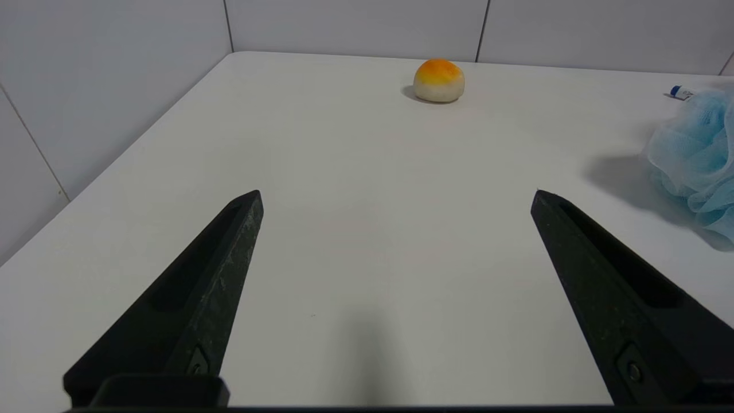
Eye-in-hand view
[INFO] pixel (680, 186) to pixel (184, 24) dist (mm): 557
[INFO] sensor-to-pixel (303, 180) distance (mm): 323
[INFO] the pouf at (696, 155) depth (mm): 294
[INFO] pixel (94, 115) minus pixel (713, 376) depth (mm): 260
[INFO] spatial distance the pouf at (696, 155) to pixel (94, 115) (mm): 507
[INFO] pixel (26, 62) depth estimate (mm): 257
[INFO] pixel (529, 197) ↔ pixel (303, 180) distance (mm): 195
